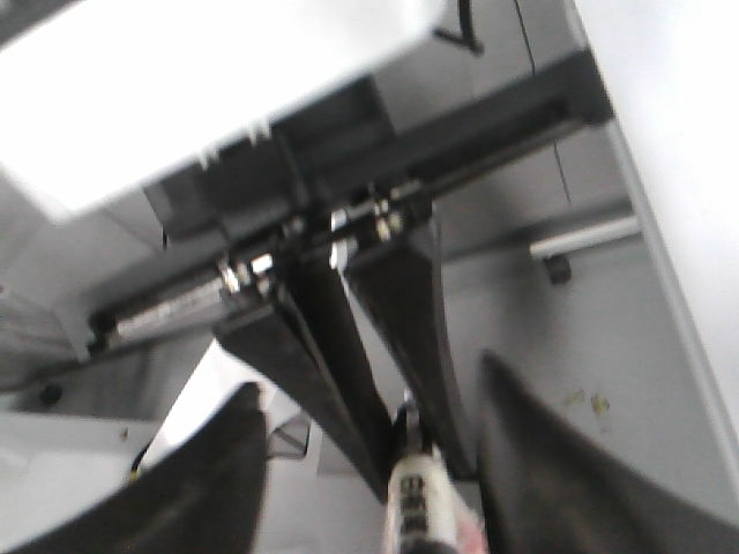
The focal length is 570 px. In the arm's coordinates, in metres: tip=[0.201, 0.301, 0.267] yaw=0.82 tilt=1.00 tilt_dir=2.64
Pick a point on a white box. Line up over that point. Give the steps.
White box: at (198, 81)
Where the gripper would land: (443, 472)
Error right in the image ≈ -0.012 m
Error up in the image ≈ 0.048 m
Image right, in the arm's axes = (cos(yaw), sin(yaw)) = (cos(0.82), sin(0.82)) = (0.682, 0.731)
Image up, in the arm's axes = (-sin(yaw), cos(yaw)) = (-0.731, 0.682)
Move = error right × image right + error up × image up = -0.012 × (0.682, 0.731) + 0.048 × (-0.731, 0.682) = (-0.043, 0.024) m
Target = tip + move = (0.201, 0.301) + (-0.043, 0.024) = (0.158, 0.325) m
Length of the move = √((-0.043)² + 0.024²) = 0.049 m
Lined up before the move (within 0.02 m)? 0.049 ≥ 0.02, so no
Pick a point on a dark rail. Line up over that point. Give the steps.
Dark rail: at (462, 139)
Where the gripper would land: (443, 472)
Error right in the image ≈ 0.028 m
Error up in the image ≈ 0.060 m
Image right, in the arm's axes = (cos(yaw), sin(yaw)) = (cos(0.82), sin(0.82)) = (0.682, 0.731)
Image up, in the arm's axes = (-sin(yaw), cos(yaw)) = (-0.731, 0.682)
Move = error right × image right + error up × image up = 0.028 × (0.682, 0.731) + 0.060 × (-0.731, 0.682) = (-0.025, 0.061) m
Target = tip + move = (0.201, 0.301) + (-0.025, 0.061) = (0.176, 0.362) m
Length of the move = √((-0.025)² + 0.061²) = 0.066 m
Lined up before the move (within 0.02 m)? 0.066 ≥ 0.02, so no
